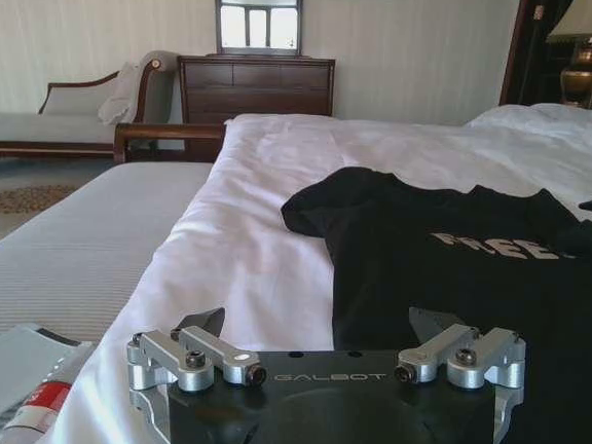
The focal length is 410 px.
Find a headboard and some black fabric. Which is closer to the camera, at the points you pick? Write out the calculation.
Headboard: pixel (222, 86), depth ≈ 301.4 cm
Black fabric: pixel (484, 256), depth ≈ 47.1 cm
Compare the depths: 47.1 < 301.4
Closer: black fabric
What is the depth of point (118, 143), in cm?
165.7
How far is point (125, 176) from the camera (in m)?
1.42
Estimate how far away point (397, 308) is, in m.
0.36
